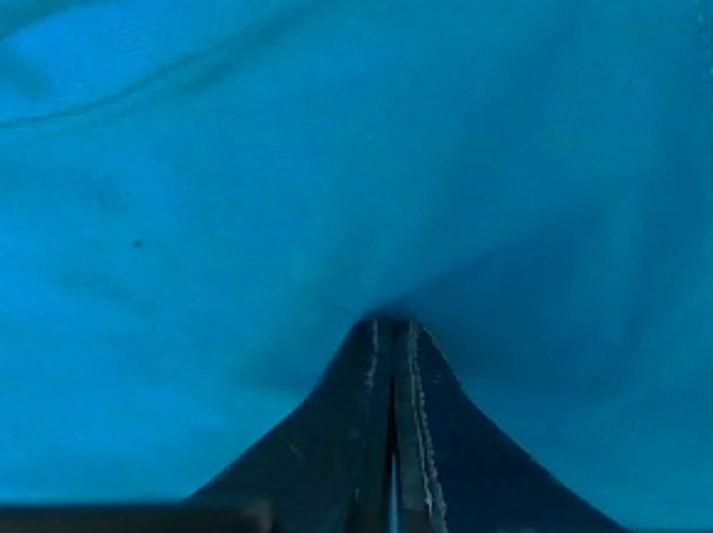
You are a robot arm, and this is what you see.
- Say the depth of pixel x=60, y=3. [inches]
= 5.6
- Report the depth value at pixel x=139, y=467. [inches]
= 6.7
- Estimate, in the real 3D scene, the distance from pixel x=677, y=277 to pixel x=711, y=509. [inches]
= 1.6
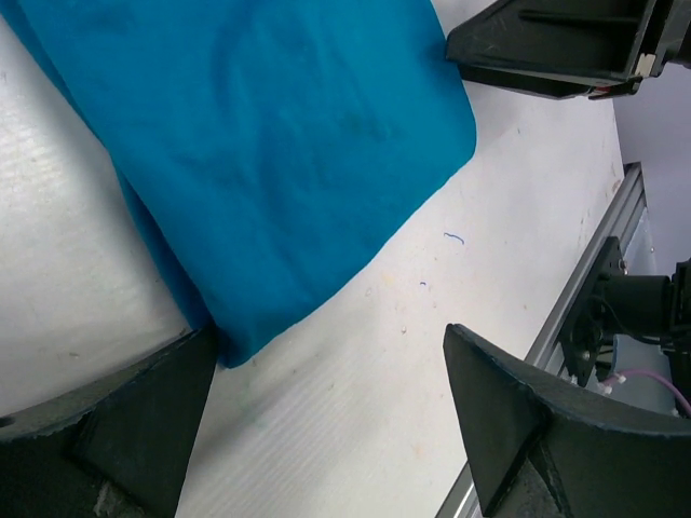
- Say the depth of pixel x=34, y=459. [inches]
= 2.5
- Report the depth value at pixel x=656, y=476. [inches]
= 2.0
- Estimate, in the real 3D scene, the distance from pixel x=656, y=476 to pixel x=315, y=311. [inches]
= 5.8
